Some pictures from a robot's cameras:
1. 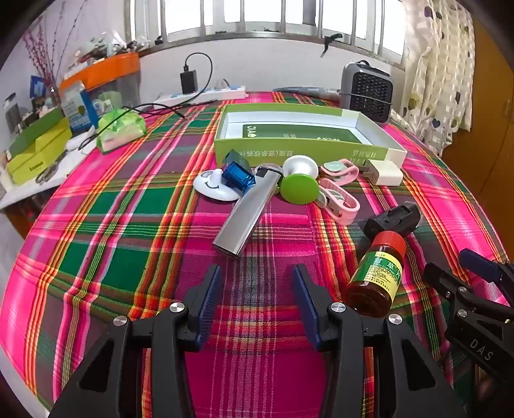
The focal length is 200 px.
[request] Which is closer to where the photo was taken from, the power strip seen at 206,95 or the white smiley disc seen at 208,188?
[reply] The white smiley disc
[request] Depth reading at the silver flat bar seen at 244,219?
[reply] 13.9 cm
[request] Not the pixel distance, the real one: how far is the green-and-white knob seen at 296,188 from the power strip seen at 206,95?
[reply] 42.9 cm
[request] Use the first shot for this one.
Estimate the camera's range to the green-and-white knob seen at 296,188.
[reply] 15.8 cm
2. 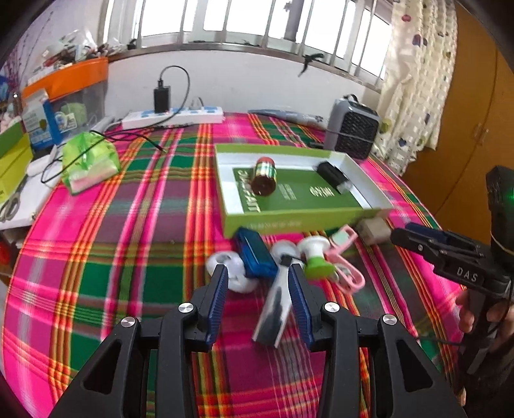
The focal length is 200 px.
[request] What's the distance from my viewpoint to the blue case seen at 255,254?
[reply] 15.8 cm
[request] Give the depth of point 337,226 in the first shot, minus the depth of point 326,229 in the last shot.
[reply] -7.6 cm
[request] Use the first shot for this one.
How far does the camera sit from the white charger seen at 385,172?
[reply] 18.1 cm
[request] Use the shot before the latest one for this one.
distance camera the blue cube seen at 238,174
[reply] 14.8 cm
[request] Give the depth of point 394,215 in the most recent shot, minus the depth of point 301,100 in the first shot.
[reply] -16.3 cm
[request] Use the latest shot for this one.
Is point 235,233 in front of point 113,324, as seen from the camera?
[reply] No
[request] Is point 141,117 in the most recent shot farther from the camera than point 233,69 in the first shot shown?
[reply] No
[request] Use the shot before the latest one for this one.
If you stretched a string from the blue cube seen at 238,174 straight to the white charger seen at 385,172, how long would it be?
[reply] 16.1 cm
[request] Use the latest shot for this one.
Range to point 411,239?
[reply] 14.4 cm
